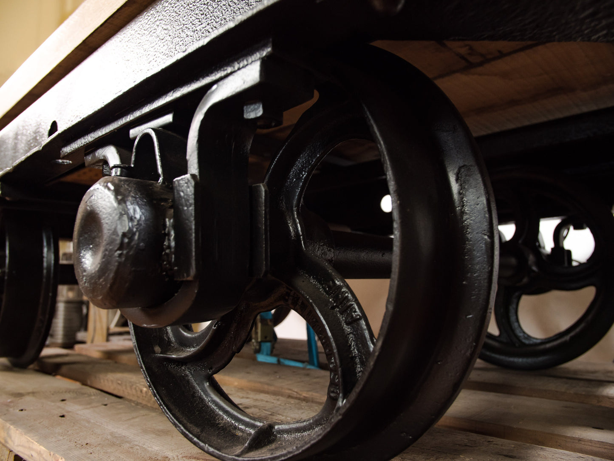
Q1. would the steel angle bracket at (221, 192) be more than 0.043 metres across
Answer in JSON.
A1. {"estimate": true}

Q2. Ranking the steel angle bracket at (221, 192) and the metal cylinder by distance from the camera, which comes out farther? Answer in JSON.
A2. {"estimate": "metal cylinder"}

Q3. The length of the steel angle bracket at (221, 192) is what, in m? Answer in JSON.
A3. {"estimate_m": 0.237}

